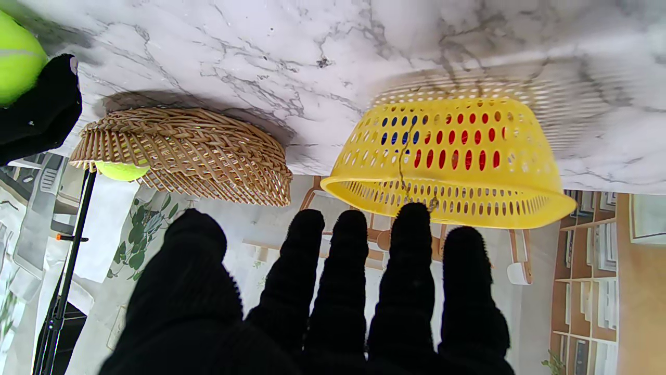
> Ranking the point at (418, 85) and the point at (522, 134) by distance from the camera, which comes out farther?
The point at (418, 85)
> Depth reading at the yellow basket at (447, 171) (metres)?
0.157 m
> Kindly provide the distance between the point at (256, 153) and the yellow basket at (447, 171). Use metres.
0.202 m
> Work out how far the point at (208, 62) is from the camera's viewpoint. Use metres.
0.205 m
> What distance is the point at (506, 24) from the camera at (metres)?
0.130 m
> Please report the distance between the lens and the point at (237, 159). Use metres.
0.285 m
